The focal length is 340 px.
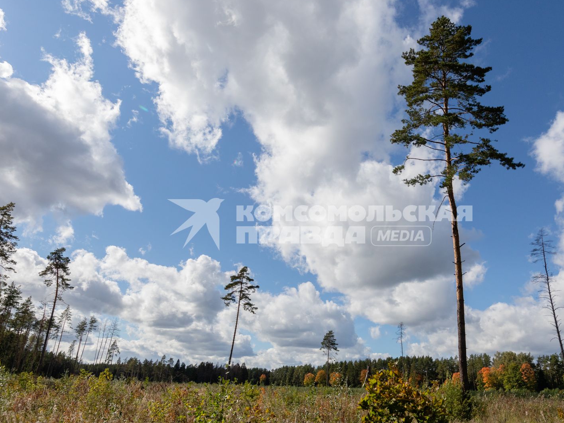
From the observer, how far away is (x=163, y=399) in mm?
9064

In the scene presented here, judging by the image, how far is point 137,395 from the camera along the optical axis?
11.1 metres

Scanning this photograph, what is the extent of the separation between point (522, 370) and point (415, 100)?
79409mm

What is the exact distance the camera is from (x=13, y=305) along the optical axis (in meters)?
49.5

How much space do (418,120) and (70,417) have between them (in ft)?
48.7

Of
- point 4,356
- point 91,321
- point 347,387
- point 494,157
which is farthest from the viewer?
point 91,321

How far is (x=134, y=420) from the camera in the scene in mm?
7031

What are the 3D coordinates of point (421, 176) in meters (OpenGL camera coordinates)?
(6.04, 1.51, -13.97)

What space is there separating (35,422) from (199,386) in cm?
1173

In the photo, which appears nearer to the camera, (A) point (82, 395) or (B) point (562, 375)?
(A) point (82, 395)

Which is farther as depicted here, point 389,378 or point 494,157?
point 494,157

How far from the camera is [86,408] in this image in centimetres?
844

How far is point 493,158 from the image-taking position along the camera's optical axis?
13065 millimetres

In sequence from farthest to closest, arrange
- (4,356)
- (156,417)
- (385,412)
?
(4,356) > (156,417) > (385,412)

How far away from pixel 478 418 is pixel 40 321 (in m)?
69.6

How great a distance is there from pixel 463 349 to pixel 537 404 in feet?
9.38

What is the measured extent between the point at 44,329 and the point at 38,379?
5259cm

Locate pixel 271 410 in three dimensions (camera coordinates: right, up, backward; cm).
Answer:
(-15, -387, -653)

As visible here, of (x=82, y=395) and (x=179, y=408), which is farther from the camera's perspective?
(x=82, y=395)

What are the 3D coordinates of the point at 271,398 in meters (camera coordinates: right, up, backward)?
(-0.24, -5.76, -10.34)

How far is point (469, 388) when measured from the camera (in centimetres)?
1036

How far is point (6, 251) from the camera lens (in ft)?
96.6

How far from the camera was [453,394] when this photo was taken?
951 cm
